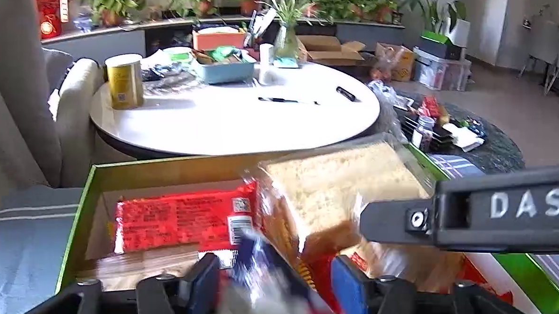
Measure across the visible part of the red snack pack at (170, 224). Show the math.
Physical size: about 8.1 cm
Endpoints: (116, 232), (253, 212)
Apparent size = sqrt((253 - 116)^2 + (232 - 212)^2) = 138 px
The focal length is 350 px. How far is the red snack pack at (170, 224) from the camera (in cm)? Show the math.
Depth = focal length * physical size / apparent size = 350 * 8.1 / 138 = 20.5 cm
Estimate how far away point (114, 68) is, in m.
0.69
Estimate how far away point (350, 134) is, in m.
0.68
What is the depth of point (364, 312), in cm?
9.8
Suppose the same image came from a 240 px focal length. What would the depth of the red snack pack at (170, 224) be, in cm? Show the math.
Depth = focal length * physical size / apparent size = 240 * 8.1 / 138 = 14.1 cm
